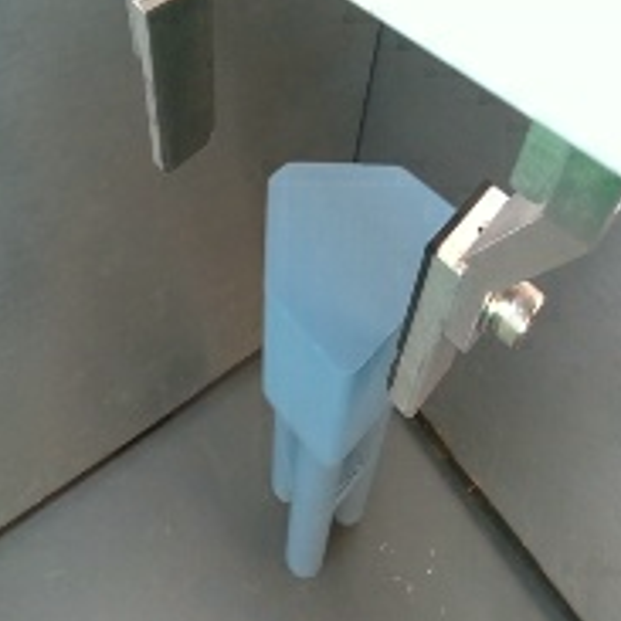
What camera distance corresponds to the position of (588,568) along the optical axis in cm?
25.6

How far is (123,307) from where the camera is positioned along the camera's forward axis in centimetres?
27.8

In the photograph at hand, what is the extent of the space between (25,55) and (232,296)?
141 mm

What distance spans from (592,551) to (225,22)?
10.84 inches

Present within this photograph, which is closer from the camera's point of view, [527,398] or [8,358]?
[8,358]

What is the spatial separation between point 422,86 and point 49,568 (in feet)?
0.96

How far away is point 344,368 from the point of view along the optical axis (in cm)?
14.3

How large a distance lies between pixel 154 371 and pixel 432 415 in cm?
15.5

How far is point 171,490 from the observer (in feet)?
0.92

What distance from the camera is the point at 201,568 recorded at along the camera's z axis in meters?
0.26

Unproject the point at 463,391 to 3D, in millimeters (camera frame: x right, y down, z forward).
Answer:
(81, 33, 294)

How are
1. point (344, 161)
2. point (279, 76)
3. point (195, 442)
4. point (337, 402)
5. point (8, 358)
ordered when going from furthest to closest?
point (344, 161) > point (279, 76) > point (195, 442) > point (8, 358) > point (337, 402)

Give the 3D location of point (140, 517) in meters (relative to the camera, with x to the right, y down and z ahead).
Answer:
(-0.090, 0.083, 0.270)

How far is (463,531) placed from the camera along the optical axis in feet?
0.93

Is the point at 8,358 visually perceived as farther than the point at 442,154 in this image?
No

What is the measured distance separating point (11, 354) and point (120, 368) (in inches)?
2.15

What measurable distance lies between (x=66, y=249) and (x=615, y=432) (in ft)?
0.90

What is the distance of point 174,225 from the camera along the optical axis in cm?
29.1

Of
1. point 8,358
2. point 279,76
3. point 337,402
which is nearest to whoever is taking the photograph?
point 337,402

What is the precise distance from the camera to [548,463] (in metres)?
0.27

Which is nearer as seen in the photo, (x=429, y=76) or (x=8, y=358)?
(x=8, y=358)

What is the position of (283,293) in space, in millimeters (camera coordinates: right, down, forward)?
(-8, -4, 154)

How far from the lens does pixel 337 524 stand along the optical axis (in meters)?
0.28
